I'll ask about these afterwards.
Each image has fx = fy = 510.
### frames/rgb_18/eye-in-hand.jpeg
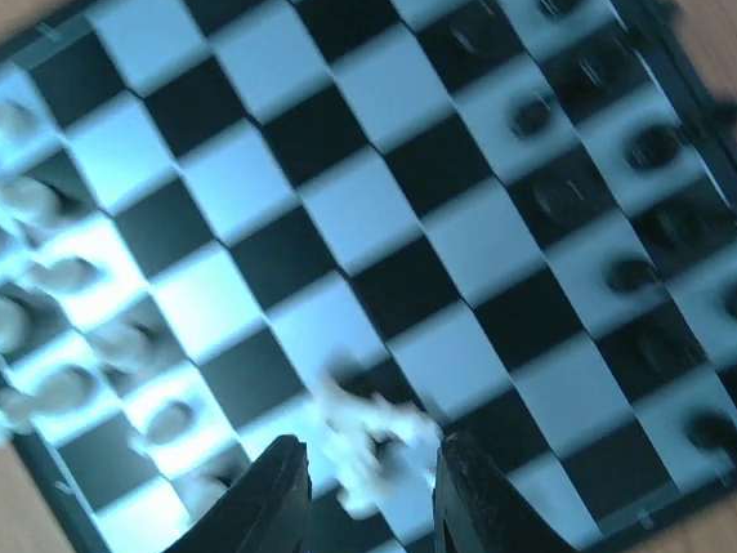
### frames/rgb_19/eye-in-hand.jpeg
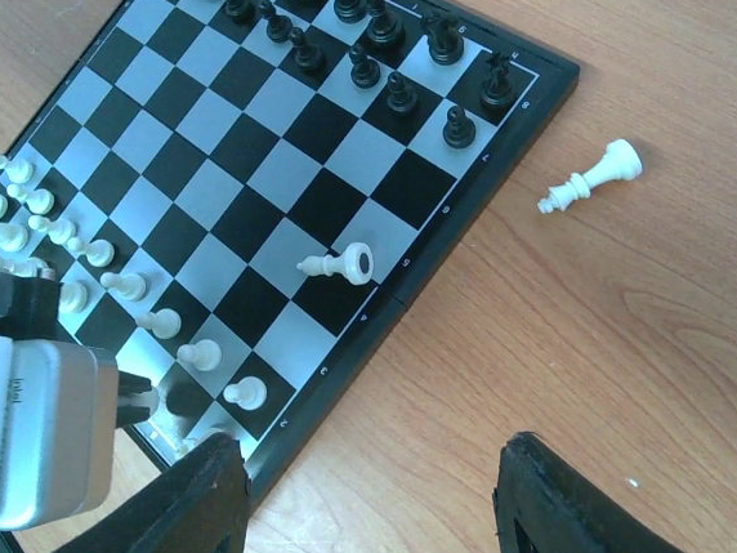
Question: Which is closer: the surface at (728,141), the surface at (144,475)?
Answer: the surface at (728,141)

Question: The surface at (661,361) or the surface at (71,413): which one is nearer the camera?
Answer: the surface at (71,413)

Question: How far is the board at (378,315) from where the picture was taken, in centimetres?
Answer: 24.0 centimeters

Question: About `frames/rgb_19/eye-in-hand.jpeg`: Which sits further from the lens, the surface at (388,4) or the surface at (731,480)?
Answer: the surface at (388,4)

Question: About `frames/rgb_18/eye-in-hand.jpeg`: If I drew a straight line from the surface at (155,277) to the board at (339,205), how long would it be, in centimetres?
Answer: 7.2 centimeters

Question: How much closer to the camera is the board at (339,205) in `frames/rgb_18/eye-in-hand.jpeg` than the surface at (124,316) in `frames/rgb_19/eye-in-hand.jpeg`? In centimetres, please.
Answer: 9.7 centimeters

